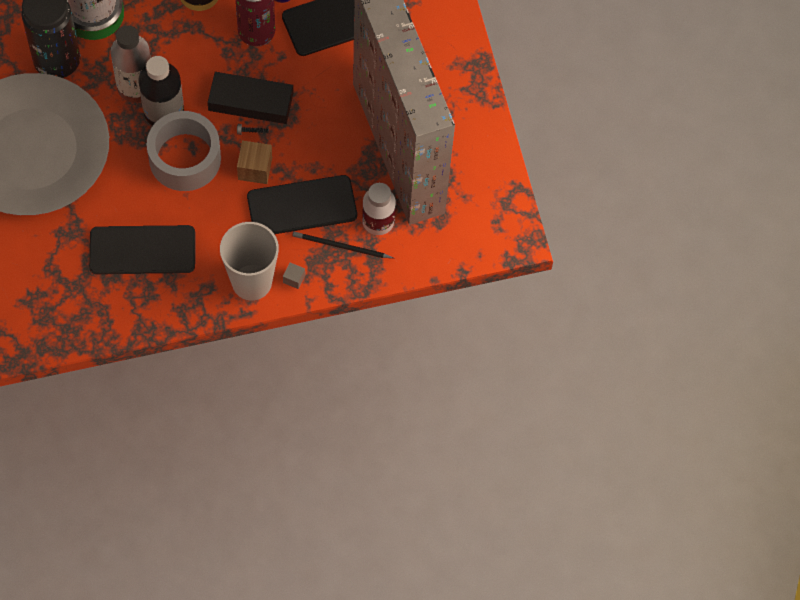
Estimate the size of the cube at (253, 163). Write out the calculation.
Actual span ~ 5.4 cm
Edge pixels: (251, 181), (257, 143)
Span in pixels = sqrt((257 - 251)**2 + (181 - 143)**2) = 38 px
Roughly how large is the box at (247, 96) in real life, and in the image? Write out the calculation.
Actual span ~ 11.2 cm
Edge pixels: (210, 90), (290, 104)
Span in pixels = sqrt((290 - 210)**2 + (104 - 90)**2) = 81 px
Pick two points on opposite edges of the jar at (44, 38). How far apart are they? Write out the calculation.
Actual span ~ 6.5 cm
Edge pixels: (28, 42), (75, 32)
Span in pixels = sqrt((75 - 28)**2 + (42 - 32)**2) = 48 px
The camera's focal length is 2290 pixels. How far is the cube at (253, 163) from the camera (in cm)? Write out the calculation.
Depth = focal length * actual span / span in pixels = 2290 * 5.4 / 38 = 325.4 cm
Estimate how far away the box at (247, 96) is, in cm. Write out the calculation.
Depth = focal length * actual span / span in pixels = 2290 * 11.2 / 81 = 316.6 cm
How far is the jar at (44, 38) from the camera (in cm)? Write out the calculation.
Depth = focal length * actual span / span in pixels = 2290 * 6.5 / 48 = 310.1 cm
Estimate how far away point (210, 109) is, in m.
3.179
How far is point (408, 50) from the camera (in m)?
2.924
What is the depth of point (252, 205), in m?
3.123
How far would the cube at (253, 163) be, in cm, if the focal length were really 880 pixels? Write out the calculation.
Depth = focal length * actual span / span in pixels = 880 * 5.4 / 38 = 125.1 cm
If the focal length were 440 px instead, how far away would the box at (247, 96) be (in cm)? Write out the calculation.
Depth = focal length * actual span / span in pixels = 440 * 11.2 / 81 = 60.8 cm
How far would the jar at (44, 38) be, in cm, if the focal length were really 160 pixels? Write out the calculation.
Depth = focal length * actual span / span in pixels = 160 * 6.5 / 48 = 21.7 cm
